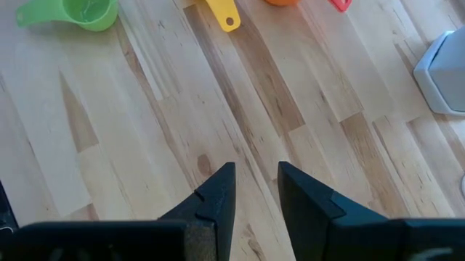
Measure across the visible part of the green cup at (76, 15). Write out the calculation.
Actual size ≈ 12.4 cm
Edge pixels: (17, 15), (116, 15)
Size in the image = 116 - 17 = 99 px
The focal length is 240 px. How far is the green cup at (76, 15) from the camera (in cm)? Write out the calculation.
Distance from the camera = focal length * actual size / size in the image = 240 * 12.4 / 99 = 30.1 cm
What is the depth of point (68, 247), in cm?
3.6
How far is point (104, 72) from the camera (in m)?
0.33
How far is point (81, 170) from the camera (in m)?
0.31
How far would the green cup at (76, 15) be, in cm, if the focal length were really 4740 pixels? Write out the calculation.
Distance from the camera = focal length * actual size / size in the image = 4740 * 12.4 / 99 = 593.7 cm
